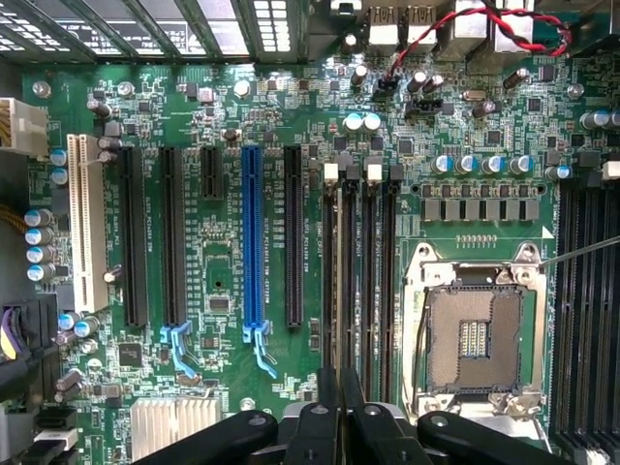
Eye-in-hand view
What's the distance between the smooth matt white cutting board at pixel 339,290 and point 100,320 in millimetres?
I'd need a view that shows the smooth matt white cutting board, and this one doesn't.
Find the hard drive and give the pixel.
I can't tell, because I don't see any hard drive.
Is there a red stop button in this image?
no
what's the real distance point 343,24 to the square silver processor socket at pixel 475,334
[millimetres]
roughly 174 millimetres
